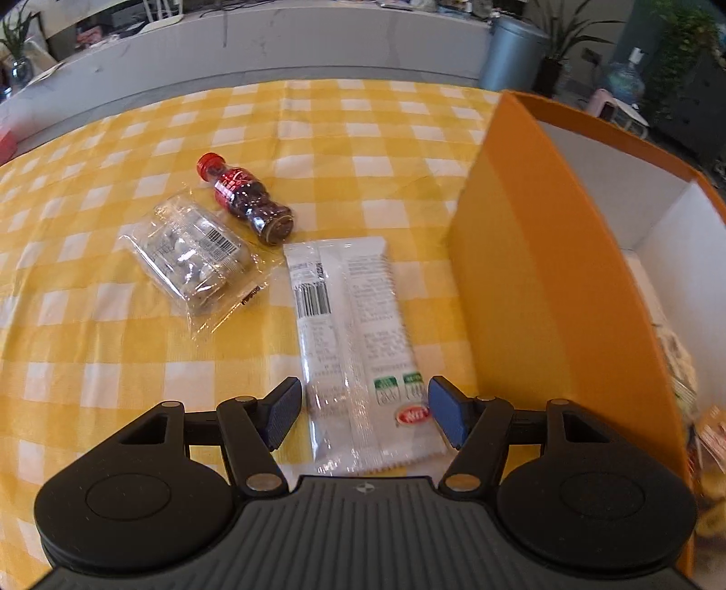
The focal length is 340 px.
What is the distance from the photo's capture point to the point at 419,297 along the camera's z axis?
0.201 metres

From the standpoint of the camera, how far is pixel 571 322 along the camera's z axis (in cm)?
10.2

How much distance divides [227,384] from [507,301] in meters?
0.145

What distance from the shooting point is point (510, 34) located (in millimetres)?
960

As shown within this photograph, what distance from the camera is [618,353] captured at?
79 millimetres

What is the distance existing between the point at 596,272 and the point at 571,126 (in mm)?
113

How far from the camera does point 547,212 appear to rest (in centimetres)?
11.2

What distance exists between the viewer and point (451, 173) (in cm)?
26.4

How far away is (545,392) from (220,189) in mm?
216

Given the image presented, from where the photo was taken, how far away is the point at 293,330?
0.180m

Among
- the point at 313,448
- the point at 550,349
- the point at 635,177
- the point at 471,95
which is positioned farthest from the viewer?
the point at 471,95

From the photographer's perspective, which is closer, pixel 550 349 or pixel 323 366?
pixel 550 349

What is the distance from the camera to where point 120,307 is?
0.175 metres

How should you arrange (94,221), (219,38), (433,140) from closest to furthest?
(94,221) → (433,140) → (219,38)

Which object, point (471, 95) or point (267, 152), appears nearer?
point (267, 152)

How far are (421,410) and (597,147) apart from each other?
18.7cm

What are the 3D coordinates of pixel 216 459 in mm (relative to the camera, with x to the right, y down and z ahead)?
(-71, 74, 138)

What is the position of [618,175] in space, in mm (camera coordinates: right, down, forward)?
(174, -88, 172)

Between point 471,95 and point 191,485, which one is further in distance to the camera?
point 471,95

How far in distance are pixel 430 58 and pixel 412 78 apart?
16.2 cm

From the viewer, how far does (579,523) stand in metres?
0.043

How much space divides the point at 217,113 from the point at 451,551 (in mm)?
380

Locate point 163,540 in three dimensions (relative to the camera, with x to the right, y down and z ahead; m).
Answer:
(-0.035, 0.040, 0.040)
